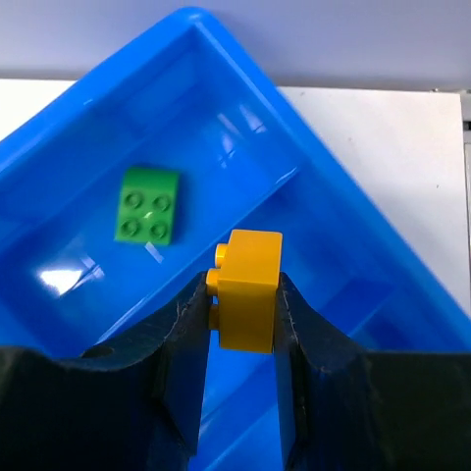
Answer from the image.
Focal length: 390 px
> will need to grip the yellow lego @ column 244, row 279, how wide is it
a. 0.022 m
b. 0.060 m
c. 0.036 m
a. 0.022 m
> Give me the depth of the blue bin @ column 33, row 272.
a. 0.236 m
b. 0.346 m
a. 0.236 m
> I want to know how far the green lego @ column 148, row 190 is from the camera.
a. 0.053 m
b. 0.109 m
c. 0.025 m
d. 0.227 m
d. 0.227 m
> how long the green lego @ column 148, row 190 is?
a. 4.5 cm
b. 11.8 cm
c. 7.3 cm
a. 4.5 cm
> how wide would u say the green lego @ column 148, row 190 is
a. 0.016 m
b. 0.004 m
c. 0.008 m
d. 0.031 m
d. 0.031 m
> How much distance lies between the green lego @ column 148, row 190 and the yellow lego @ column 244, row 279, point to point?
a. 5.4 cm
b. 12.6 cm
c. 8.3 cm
b. 12.6 cm
